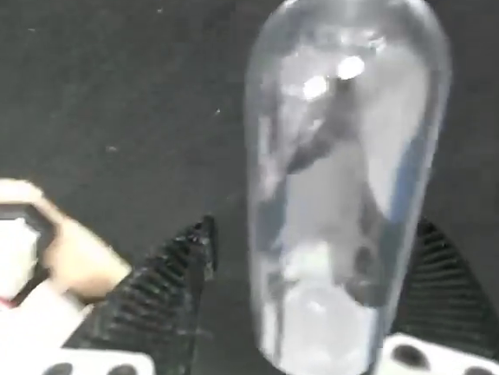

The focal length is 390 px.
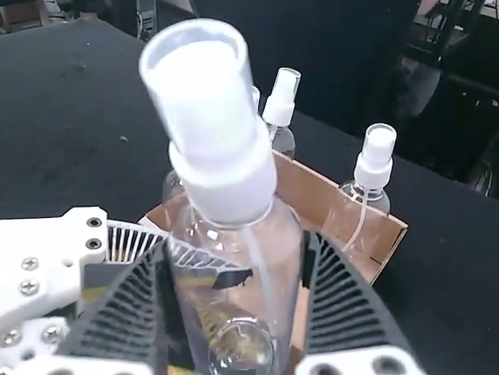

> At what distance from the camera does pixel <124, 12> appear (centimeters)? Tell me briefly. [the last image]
From the lens, pixel <124, 12> is about 205.6 cm away.
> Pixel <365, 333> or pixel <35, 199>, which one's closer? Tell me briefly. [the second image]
Of the two, pixel <35, 199> and pixel <365, 333>, the one nearest the camera is pixel <365, 333>.
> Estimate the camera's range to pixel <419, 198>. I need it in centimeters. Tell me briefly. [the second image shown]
Pixel <419, 198> is at a depth of 41.8 cm.
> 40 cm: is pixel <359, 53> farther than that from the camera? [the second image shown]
Yes.
